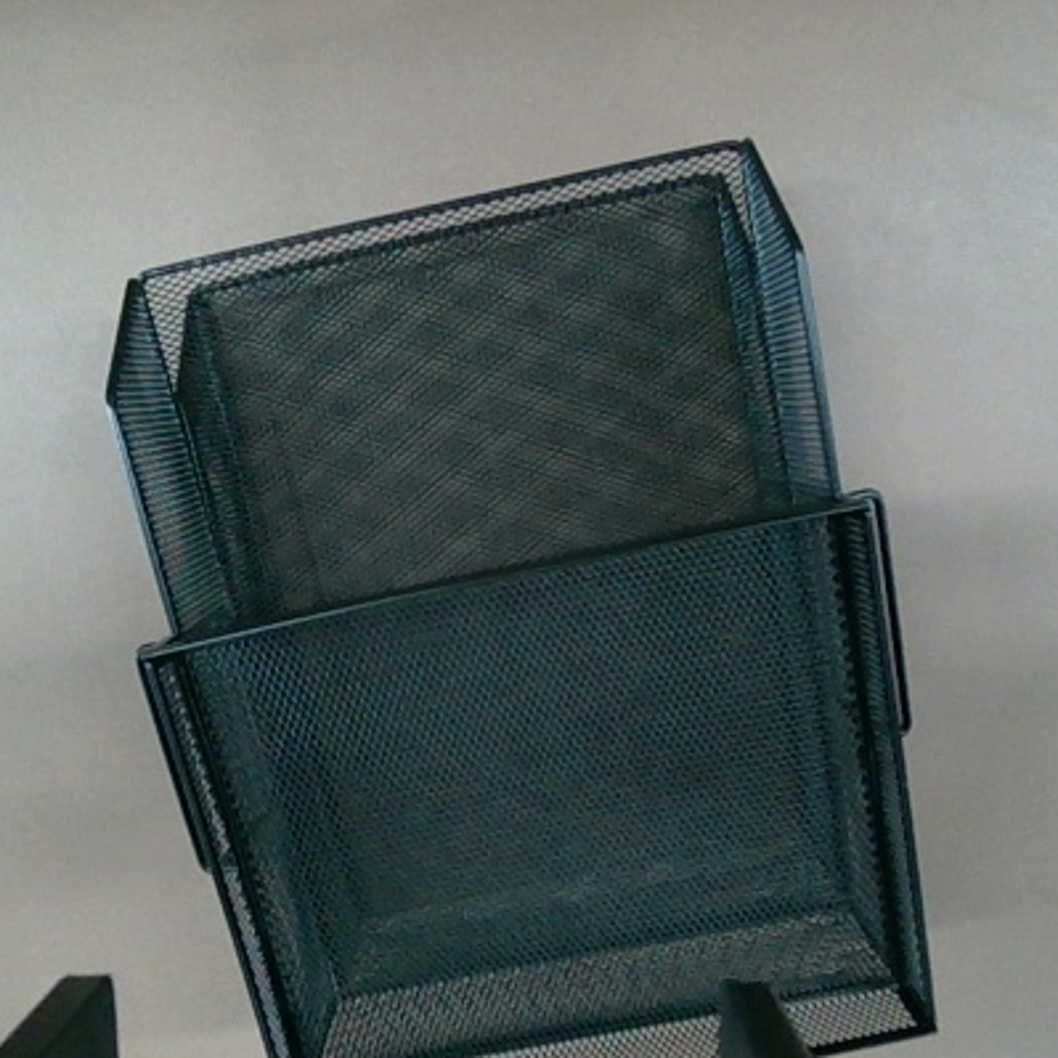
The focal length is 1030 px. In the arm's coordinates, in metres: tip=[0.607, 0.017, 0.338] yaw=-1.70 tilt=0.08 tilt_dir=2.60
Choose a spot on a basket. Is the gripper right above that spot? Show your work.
Basket: pixel (531, 656)
Where the gripper would land: (486, 625)
Error right in the picture ≈ 0.021 m
Error up in the picture ≈ -0.013 m
Picture right, in the arm's axes = (cos(yaw), sin(yaw)) = (cos(-1.70), sin(-1.70)) = (-0.129, -0.992)
Picture up, in the arm's axes = (-sin(yaw), cos(yaw)) = (0.992, -0.129)
Move = error right * picture right + error up * picture up = 0.021 * (-0.129, -0.992) + (-0.013) * (0.992, -0.129) = (-0.016, -0.019) m
New position = tip + move = (0.607, 0.017) + (-0.016, -0.019) = (0.591, -0.002) m
Distance to move = sqrt((-0.016)^2 + (-0.019)^2) = 0.025 m
Lined up (within 0.02 m)? 0.025 >= 0.02, so no
